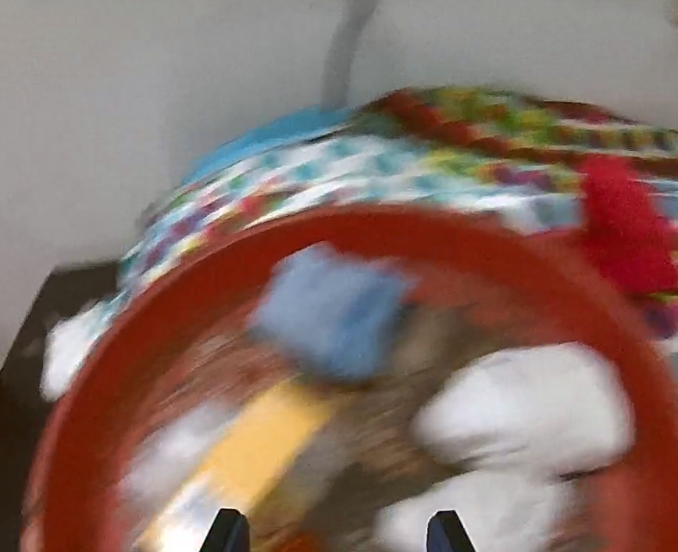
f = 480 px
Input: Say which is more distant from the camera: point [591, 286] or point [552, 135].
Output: Point [552, 135]
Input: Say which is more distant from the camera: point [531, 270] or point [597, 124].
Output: Point [597, 124]
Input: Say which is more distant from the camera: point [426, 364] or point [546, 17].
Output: Point [546, 17]
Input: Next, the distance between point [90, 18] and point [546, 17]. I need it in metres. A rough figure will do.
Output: ~0.38 metres
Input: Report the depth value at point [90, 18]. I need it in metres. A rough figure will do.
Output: ~0.36 metres
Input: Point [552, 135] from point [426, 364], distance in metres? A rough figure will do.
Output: ~0.24 metres
